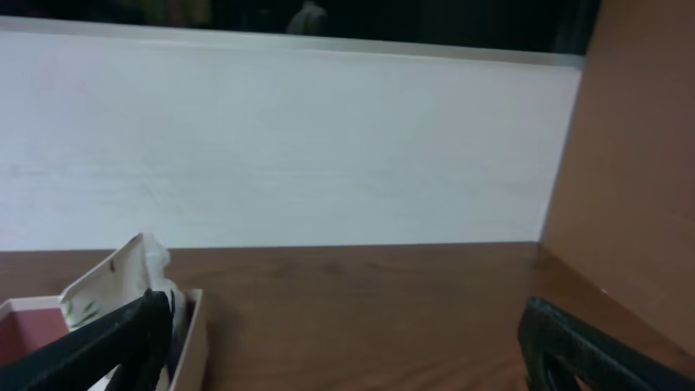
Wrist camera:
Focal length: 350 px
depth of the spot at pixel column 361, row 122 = 24.5 inches
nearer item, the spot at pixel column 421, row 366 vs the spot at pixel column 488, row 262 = the spot at pixel column 421, row 366
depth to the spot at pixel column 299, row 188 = 25.5 inches
